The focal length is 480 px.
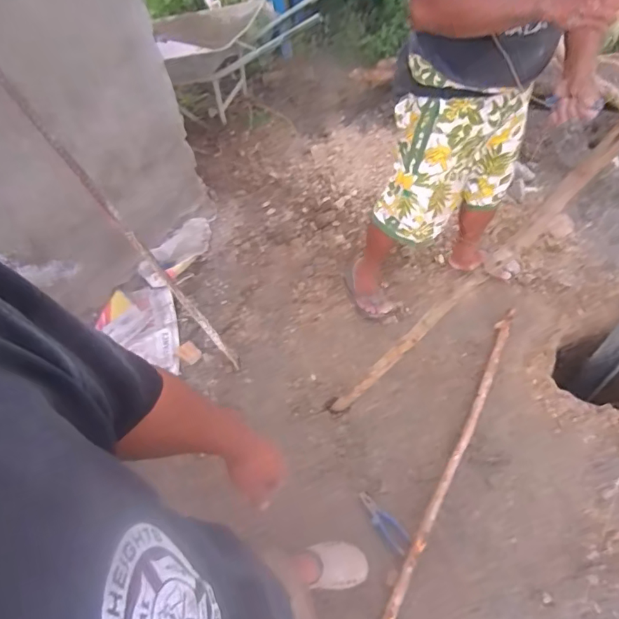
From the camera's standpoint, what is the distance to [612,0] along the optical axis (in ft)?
2.62

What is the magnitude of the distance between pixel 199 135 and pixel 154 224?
88.9cm

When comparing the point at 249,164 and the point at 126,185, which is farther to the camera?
the point at 249,164

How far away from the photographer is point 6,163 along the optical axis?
4.564 ft

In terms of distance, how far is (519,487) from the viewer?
4.427 feet

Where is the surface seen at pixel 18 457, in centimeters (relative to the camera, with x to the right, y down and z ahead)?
(-11.1, 5.7, 18.4)

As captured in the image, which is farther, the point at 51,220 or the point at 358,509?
the point at 51,220

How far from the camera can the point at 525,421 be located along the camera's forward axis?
144.9 centimetres

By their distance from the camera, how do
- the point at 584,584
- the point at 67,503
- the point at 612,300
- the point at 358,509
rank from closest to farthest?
the point at 67,503 < the point at 584,584 < the point at 358,509 < the point at 612,300

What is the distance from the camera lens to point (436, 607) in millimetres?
1193

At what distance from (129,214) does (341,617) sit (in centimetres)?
164.7

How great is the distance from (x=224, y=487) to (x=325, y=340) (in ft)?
2.04

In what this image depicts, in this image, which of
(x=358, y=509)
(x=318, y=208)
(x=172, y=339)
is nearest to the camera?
(x=358, y=509)

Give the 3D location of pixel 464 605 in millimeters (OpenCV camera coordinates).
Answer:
(385, 734, 1188)

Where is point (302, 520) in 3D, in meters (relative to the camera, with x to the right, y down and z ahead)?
(-0.021, 0.619, 1.409)

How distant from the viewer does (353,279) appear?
70.83 inches

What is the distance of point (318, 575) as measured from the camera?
1187 millimetres

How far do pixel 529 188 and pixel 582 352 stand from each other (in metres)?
0.72

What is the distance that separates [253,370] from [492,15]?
1.31 metres

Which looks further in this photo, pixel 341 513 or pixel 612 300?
pixel 612 300

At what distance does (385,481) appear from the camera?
4.682ft

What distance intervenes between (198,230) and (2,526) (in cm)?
211.1

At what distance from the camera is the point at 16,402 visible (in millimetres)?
203
